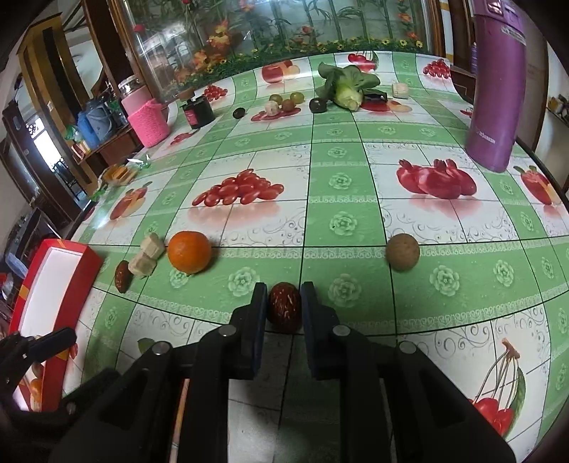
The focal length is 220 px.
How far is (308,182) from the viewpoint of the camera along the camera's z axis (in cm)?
19.3

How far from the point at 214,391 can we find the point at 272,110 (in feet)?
1.21

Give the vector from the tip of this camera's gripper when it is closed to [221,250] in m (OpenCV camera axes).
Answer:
(-0.048, -0.024, 0.036)

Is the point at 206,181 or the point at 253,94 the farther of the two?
the point at 253,94

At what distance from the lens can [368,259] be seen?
0.436ft

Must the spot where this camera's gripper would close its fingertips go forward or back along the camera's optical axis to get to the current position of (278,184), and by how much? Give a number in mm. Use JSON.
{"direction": "forward", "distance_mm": 70}

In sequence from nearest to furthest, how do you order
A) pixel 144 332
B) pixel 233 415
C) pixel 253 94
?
pixel 233 415, pixel 144 332, pixel 253 94

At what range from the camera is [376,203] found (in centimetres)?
16.0

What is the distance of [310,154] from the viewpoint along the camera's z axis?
0.22 m

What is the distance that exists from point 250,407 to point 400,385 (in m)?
0.08

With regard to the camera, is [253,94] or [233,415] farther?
[253,94]

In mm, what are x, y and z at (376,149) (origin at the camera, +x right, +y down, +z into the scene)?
(100, -91, 206)

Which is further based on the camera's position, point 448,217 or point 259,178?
point 259,178

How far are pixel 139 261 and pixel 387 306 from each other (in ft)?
0.63

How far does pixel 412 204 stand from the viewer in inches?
5.94

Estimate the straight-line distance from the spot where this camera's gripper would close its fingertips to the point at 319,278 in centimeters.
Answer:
2.4

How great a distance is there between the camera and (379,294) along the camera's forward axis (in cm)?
11.6

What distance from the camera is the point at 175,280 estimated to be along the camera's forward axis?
0.16 m

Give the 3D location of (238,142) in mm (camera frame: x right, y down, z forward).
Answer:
(-61, -129, 285)

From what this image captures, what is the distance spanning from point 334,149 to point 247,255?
149 mm

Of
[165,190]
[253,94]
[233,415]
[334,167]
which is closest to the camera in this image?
[233,415]

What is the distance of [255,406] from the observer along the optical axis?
0.295 feet

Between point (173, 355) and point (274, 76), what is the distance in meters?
0.55

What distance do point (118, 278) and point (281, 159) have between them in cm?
20.4

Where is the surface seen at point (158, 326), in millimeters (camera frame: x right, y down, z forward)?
(-91, 67, 132)

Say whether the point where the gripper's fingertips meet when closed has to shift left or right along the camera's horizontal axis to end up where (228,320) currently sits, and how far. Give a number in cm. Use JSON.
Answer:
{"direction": "left", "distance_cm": 3.5}

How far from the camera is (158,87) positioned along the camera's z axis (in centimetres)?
103.7
